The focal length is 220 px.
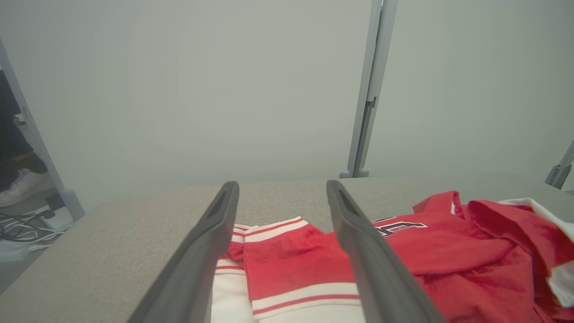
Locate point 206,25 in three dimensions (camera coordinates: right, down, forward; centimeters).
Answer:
(-21.0, -37.9, 56.0)

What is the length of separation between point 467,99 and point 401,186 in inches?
21.98

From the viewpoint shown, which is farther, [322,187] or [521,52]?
[521,52]

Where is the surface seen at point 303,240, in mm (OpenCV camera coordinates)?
(18, 78, 254)

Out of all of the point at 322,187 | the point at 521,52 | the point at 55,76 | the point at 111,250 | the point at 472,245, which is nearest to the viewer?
the point at 472,245

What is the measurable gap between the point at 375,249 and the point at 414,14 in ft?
2.662

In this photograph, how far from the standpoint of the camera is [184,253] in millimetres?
69

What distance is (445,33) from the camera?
65.4 centimetres

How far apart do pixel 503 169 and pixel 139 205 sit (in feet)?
4.267

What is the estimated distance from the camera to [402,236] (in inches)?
9.44

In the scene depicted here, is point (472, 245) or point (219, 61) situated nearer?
point (472, 245)

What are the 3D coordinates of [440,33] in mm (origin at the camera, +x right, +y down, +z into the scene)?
(466, -424, 653)

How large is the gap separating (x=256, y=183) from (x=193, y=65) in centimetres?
38.6

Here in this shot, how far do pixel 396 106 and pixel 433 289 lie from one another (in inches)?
26.87

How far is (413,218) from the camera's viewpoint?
26.3cm

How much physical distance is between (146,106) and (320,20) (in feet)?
1.779

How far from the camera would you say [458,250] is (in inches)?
8.38

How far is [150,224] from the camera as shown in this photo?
35.3 centimetres

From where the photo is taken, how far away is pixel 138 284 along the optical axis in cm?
25.8

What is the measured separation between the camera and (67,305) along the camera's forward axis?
0.762 ft

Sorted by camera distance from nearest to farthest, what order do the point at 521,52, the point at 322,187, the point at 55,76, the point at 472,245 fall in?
1. the point at 472,245
2. the point at 322,187
3. the point at 55,76
4. the point at 521,52

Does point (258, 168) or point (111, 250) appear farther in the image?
point (258, 168)

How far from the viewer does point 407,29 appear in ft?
2.100
